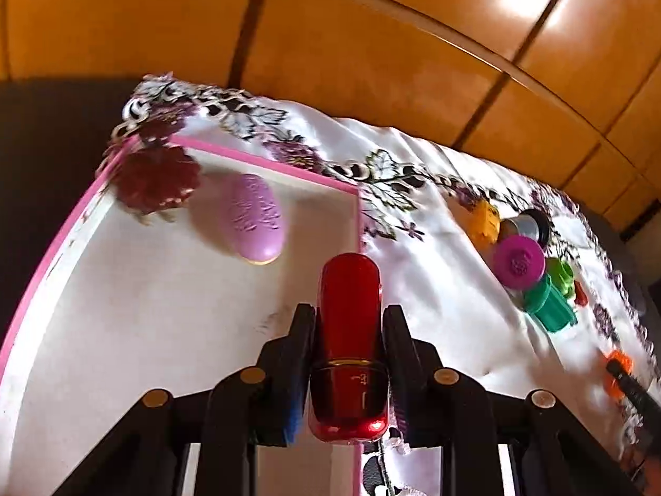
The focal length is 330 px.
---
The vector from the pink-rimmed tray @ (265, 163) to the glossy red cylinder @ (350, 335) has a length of 17.7 cm.
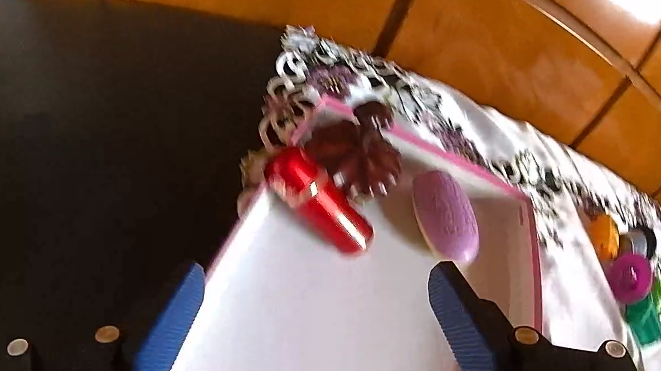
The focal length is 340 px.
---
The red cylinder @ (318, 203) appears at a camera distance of 17.5 cm.
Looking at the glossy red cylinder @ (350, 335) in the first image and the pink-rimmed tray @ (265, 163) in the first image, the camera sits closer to the glossy red cylinder.
